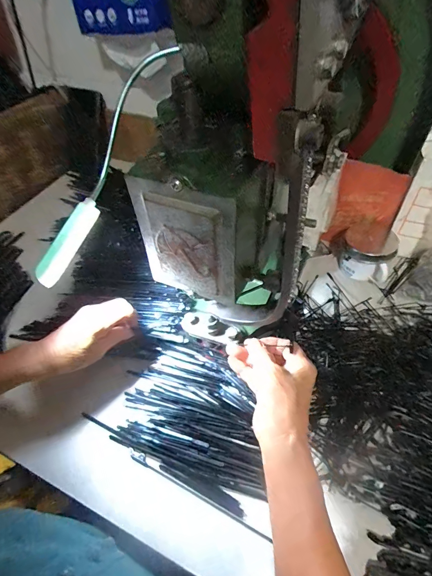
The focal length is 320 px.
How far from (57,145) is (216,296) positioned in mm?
581

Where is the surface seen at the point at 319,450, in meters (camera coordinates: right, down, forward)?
(0.115, 0.180, 0.354)

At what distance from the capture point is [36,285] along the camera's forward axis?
1.739 feet

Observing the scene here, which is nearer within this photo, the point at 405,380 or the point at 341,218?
the point at 405,380

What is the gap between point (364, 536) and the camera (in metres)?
0.304

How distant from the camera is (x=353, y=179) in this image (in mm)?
475

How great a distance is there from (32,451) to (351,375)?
15.14 inches

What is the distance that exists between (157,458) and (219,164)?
1.022 ft

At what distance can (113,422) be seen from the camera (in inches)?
15.02

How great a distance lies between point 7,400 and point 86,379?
9.6cm

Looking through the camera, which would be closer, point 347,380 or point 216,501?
point 216,501

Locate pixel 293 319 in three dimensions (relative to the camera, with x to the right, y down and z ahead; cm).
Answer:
(11.2, 4.5, 46.7)

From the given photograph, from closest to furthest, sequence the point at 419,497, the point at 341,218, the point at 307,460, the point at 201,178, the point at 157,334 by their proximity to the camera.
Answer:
the point at 201,178
the point at 307,460
the point at 419,497
the point at 157,334
the point at 341,218

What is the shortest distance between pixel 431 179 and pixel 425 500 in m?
0.385

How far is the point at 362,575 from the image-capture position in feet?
0.935

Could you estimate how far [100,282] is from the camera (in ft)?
1.653

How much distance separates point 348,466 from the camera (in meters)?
0.344

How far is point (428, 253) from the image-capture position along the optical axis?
0.483m

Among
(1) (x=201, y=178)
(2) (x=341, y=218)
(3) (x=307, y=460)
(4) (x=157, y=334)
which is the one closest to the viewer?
(1) (x=201, y=178)

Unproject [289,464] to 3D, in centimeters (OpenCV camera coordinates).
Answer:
(6.0, 14.4, 26.2)

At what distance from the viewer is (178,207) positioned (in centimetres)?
23.8

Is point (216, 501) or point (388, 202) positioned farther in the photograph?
point (388, 202)

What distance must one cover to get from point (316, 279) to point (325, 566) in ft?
1.211
